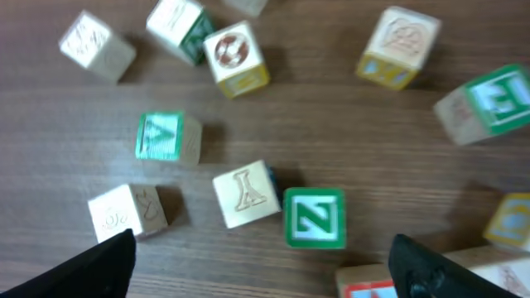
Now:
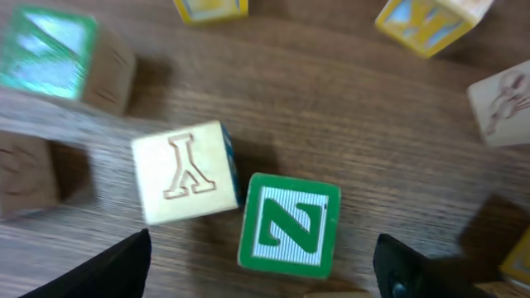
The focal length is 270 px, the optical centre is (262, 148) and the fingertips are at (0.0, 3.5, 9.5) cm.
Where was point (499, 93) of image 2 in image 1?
[449, 109]
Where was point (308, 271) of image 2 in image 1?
[330, 244]
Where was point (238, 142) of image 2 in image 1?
[276, 170]
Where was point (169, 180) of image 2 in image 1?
[237, 200]
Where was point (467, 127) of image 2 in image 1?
[438, 134]
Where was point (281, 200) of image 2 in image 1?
[307, 202]
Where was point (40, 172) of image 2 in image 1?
[156, 206]
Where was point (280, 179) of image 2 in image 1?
[303, 190]
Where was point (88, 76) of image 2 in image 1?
[181, 145]
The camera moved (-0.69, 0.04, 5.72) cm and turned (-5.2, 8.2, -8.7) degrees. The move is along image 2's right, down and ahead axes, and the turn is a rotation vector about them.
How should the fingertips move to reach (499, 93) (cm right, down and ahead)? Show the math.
In image 1: (449, 109)
Lens distortion: small
With the camera's turn undone = (449, 109) rotated by (5.2, -8.2, 8.7) degrees = (404, 112)
Disparity in x = 404 - 499 = -95 px
Pixels from centre = 404 - 262 = 142 px
Depth = (focal length · move right - pixels from centre · move ahead) / disparity = (270 · (-0.69) - 142 · 5.72) / (-95) = (-186.3 - 812.24) / (-95) = -998.54 / (-95) = 10.5 cm
Right of the camera ≈ 9.4 cm
Down from the camera ≈ -2.2 cm
Offset = (right, down, depth) - fingertips = (9.4, -2.2, 10.5) - (0.0, 3.5, 9.5) = (9.4, -5.7, 1.0) cm
Between the fingers? no
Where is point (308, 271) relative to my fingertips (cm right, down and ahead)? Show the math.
In image 1: (330, 244)
Lens distortion: small
With the camera's turn undone = (330, 244) rotated by (5.2, -8.2, 8.7) degrees = (276, 221)
Disparity in y = 221 - 271 = -50 px
Pixels from centre = 221 - 148 = 73 px
Depth = (focal length · move down - pixels from centre · move ahead) / disparity = (270 · 0.04 - 73 · 5.72) / (-50) = (10.8 - 417.56) / (-50) = -406.76 / (-50) = 8.1 cm
Right of the camera = (x - centre x) · depth / focal length = (308 - 262) · 8.1 / 270 = 1.4 cm
Down from the camera = (y - centre y) · depth / focal length = (271 - 148) · 8.1 / 270 = 3.7 cm
Offset = (right, down, depth) - fingertips = (1.4, 3.7, 8.1) - (0.0, 3.5, 9.5) = (1.4, 0.2, -1.4) cm
Between the fingers? yes
